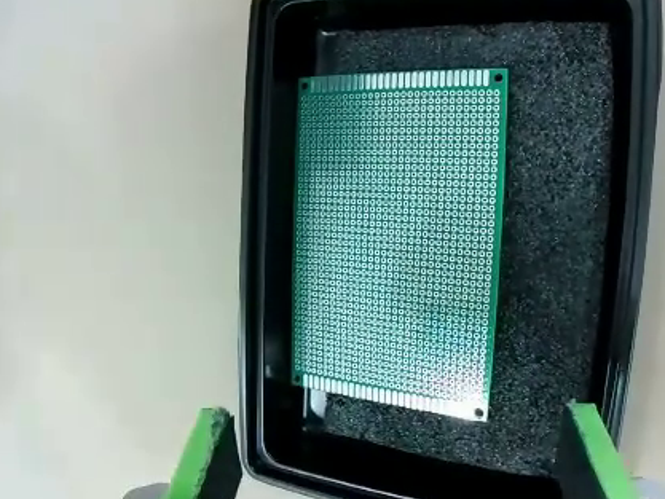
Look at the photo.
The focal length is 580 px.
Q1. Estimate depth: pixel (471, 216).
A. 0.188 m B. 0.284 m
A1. A

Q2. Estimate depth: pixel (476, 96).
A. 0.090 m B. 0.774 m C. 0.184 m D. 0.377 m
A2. C

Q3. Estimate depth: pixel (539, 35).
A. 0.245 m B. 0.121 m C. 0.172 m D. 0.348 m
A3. C

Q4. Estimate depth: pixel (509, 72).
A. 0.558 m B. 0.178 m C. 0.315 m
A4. B

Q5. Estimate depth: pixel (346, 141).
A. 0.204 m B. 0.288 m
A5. A

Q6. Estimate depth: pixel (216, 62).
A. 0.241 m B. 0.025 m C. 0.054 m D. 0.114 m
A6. A

